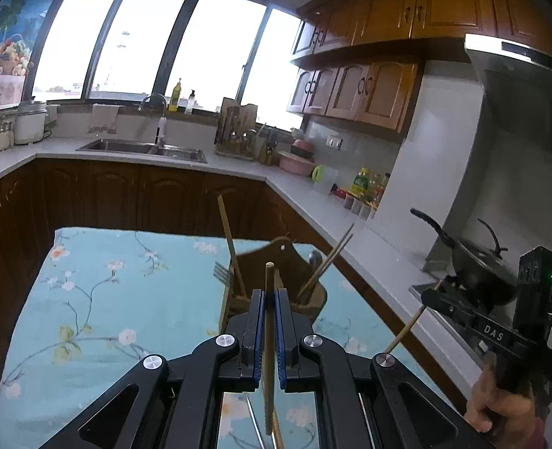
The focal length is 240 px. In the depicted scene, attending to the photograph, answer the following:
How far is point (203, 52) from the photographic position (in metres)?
1.464

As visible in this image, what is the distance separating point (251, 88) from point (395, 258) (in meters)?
1.715

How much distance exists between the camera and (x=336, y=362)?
2.59 inches

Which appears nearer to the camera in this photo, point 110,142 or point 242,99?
point 110,142

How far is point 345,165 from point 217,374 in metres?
1.654

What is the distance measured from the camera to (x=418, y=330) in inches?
17.57

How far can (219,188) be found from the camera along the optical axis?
1297mm

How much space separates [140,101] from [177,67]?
0.399 meters

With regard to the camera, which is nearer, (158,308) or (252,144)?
(158,308)

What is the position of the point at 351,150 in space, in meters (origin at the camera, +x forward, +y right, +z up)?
(1.522, 0.526, 0.517)

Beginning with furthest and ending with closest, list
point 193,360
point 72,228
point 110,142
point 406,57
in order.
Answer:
point 110,142 → point 406,57 → point 72,228 → point 193,360

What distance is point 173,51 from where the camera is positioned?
135.6 centimetres

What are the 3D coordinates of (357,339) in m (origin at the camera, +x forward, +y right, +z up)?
(0.441, 0.178, -0.243)

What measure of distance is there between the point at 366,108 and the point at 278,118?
1071 millimetres

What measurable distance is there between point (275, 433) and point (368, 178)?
4.369 feet

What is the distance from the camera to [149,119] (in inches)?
55.48

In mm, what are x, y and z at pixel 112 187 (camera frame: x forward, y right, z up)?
(1040, -878, 210)

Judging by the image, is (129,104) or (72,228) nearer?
(72,228)

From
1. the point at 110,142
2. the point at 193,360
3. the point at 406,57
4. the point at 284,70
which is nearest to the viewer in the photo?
the point at 193,360

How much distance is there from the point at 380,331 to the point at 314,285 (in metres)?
0.271

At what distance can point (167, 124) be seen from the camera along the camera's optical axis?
4.841ft

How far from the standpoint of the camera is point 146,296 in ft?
1.241

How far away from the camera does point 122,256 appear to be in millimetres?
448
